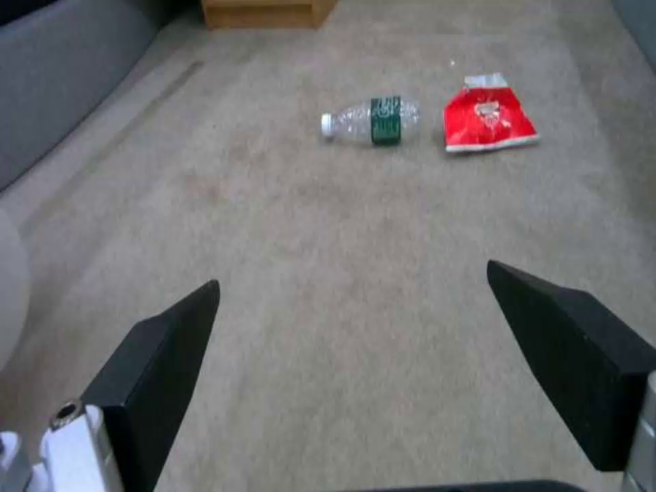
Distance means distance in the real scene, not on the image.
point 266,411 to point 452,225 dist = 31 centimeters.
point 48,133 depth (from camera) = 74 centimeters.
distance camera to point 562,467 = 30 centimeters.
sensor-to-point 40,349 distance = 43 centimeters.
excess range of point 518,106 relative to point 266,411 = 23 centimeters.
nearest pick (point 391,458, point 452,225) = Point 391,458.
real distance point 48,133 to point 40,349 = 49 centimeters.
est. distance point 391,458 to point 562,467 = 15 centimeters.
